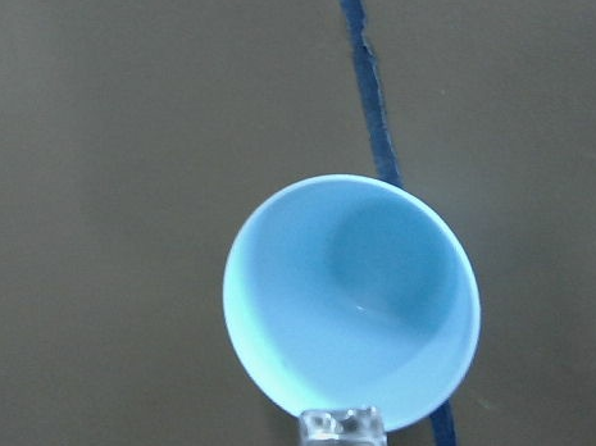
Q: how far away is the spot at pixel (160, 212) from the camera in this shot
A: 28.7 centimeters.
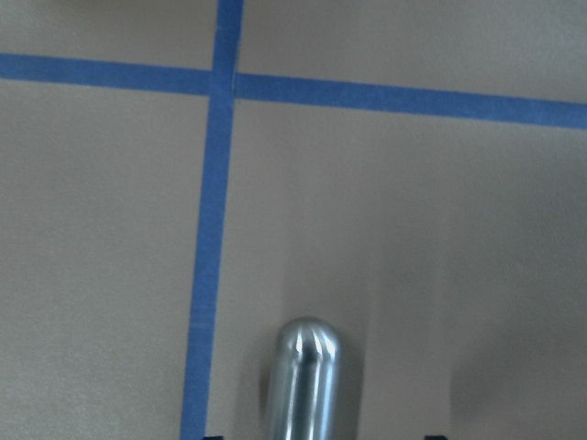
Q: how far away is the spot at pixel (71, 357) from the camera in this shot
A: 16.7 centimeters.
